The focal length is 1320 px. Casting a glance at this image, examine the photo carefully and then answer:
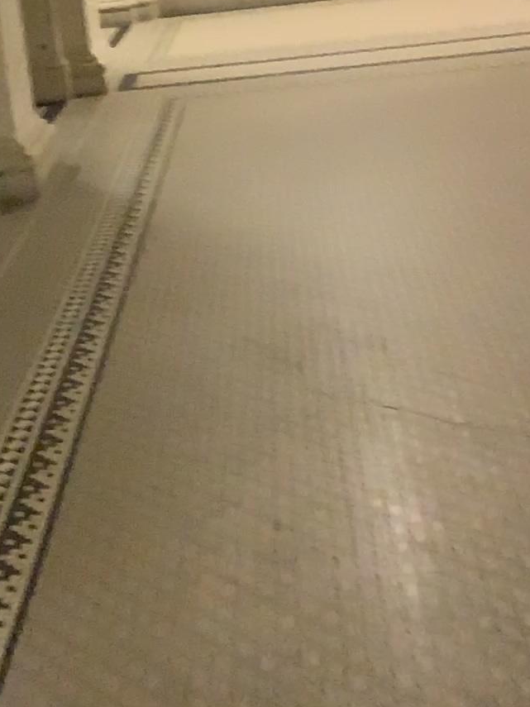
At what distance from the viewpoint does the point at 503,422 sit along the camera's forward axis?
3.25m

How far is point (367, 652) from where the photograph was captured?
2.43m

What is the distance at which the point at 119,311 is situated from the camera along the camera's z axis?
4.22 m

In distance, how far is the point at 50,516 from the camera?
3005mm

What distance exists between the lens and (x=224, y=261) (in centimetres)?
459

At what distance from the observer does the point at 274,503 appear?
2.97 metres

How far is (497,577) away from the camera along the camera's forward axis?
8.59ft

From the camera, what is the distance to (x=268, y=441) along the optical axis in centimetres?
327

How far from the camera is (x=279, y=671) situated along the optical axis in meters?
2.40
